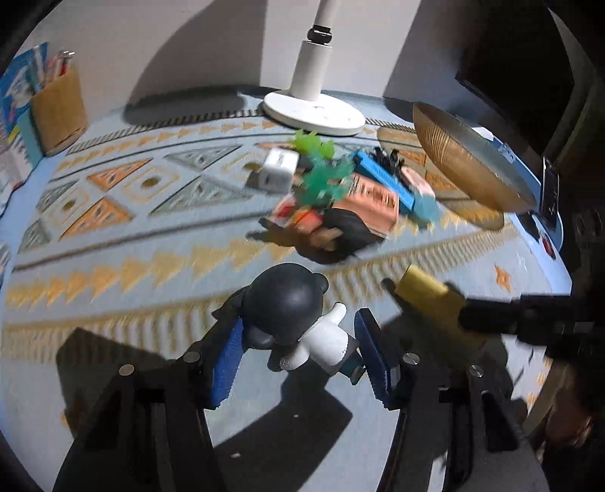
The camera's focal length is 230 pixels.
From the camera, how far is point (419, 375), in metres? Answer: Roughly 0.062 metres from the viewpoint.
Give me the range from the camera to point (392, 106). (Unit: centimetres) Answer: Point (392, 106) sits about 42.0 centimetres away.
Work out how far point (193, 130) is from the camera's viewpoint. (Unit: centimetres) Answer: I'd say 23.3 centimetres.
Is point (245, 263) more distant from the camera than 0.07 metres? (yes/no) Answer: Yes
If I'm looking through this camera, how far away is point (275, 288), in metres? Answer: It's 0.100 metres away.
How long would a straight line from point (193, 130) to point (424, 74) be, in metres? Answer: It's about 0.511 metres.
